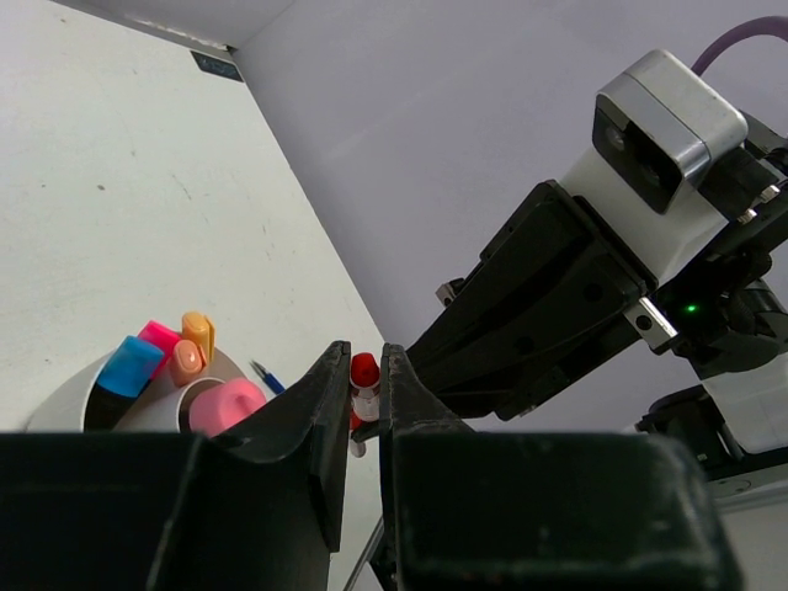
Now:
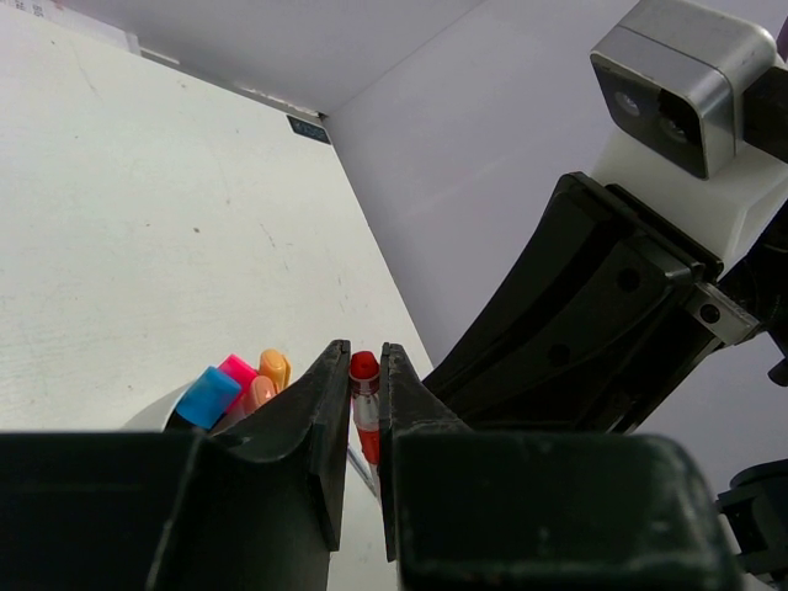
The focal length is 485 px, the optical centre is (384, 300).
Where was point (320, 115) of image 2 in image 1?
[229, 48]
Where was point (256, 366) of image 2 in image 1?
[179, 329]
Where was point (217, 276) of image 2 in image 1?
[130, 235]
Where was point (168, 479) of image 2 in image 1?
on the gripper
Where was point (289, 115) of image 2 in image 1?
[193, 50]
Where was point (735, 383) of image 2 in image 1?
hidden
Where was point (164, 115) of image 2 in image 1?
[44, 56]
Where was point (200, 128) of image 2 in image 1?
[90, 71]
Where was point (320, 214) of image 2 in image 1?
[238, 160]
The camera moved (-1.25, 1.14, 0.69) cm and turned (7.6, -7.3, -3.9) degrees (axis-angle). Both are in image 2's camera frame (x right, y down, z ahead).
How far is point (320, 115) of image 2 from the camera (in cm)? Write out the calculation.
Match in image 1: (229, 48)
Lens distortion: small
Without the rotation = (229, 48) rotated by (-7.6, 7.3, 3.9) degrees = (315, 124)
Parallax in y = 124 − 115 = 9 px, too small to triangulate
Depth by eye ≈ 91.0 cm
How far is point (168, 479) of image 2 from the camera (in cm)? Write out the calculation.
Match in image 1: it moves with the camera, so can't triangulate
Depth by eye ≈ 3.3 cm
